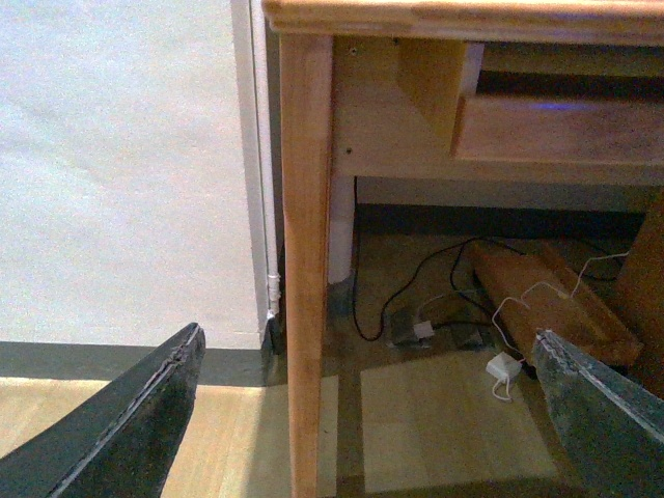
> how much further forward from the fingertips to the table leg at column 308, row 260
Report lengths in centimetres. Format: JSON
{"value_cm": 26}
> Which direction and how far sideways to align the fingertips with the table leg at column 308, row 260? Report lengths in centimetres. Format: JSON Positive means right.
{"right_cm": -3}
